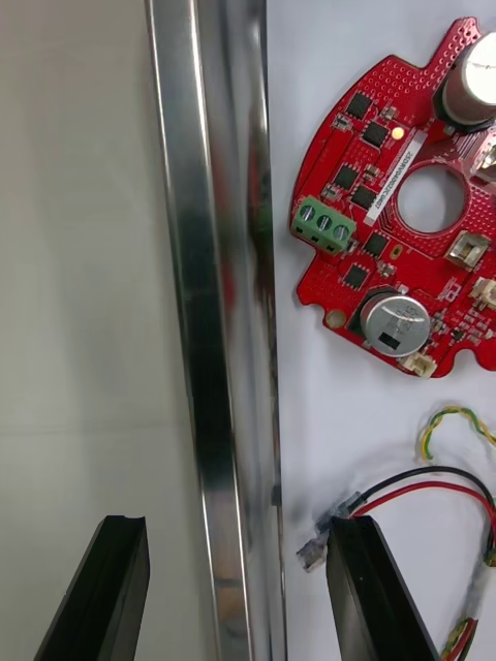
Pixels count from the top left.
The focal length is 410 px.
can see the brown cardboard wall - 0
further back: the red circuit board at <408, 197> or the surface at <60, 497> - the surface at <60, 497>
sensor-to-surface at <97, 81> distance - 11.3 centimetres
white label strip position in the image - <396, 172>
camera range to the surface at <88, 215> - 12.2 centimetres
